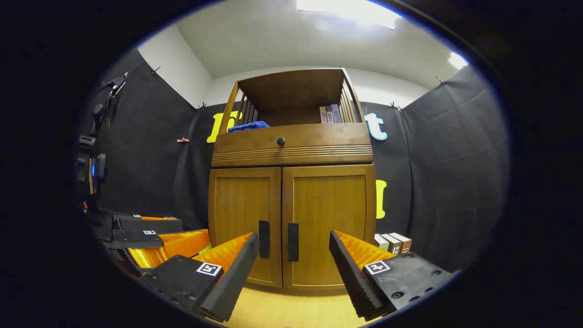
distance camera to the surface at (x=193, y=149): 93.8cm
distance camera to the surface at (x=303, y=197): 40.7cm
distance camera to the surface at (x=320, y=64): 166.2cm
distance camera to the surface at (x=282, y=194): 43.1cm
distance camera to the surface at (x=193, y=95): 137.8cm
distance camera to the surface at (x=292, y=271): 35.5cm
